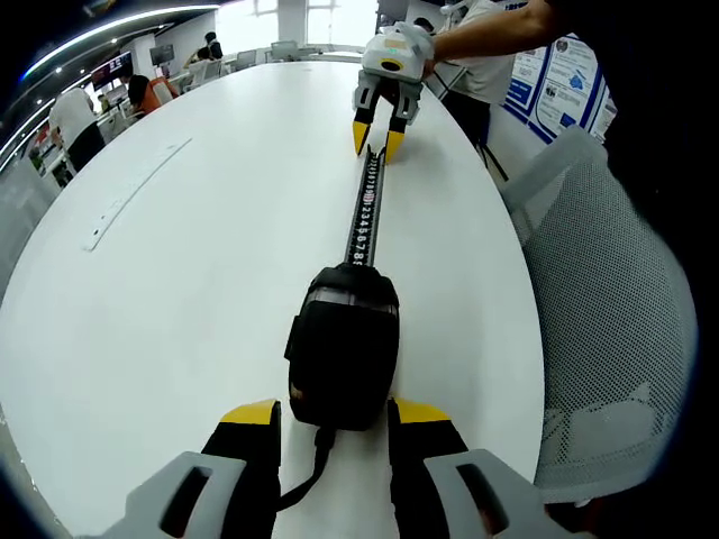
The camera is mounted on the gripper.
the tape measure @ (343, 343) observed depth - 0.090m
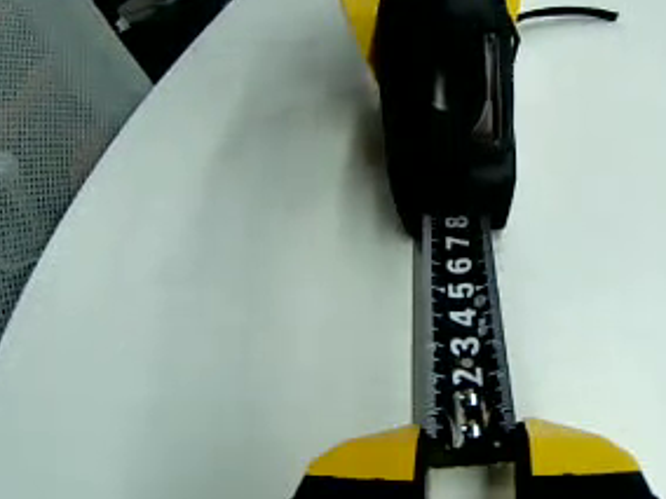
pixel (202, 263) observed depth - 0.201m
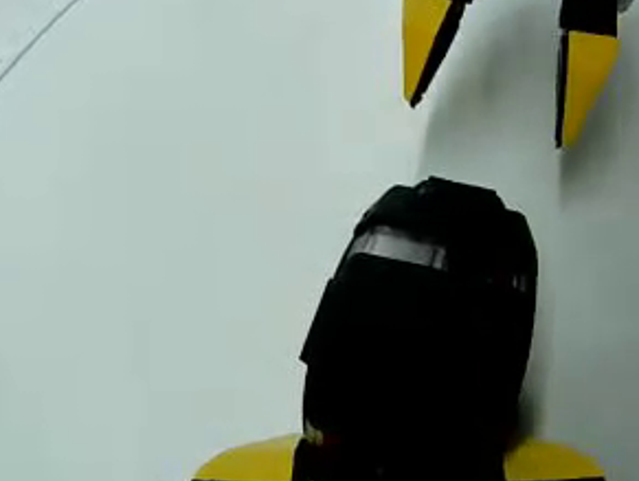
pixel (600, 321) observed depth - 0.159m
